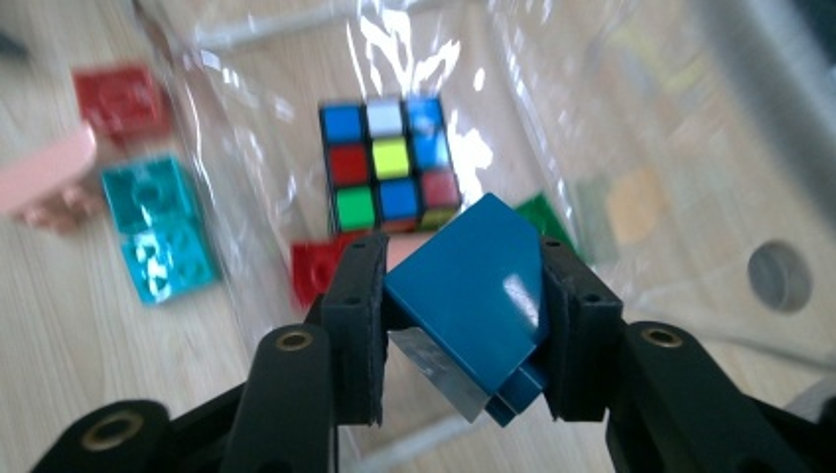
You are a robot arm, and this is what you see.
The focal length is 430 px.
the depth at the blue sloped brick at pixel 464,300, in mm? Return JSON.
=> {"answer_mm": 85}
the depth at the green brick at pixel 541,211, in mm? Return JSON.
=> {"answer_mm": 233}
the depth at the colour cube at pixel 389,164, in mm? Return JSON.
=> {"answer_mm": 183}
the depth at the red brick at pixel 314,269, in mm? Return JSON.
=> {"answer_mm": 206}
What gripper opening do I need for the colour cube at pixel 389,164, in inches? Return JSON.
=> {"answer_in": 2.1}
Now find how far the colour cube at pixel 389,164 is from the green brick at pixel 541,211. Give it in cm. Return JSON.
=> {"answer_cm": 9.5}
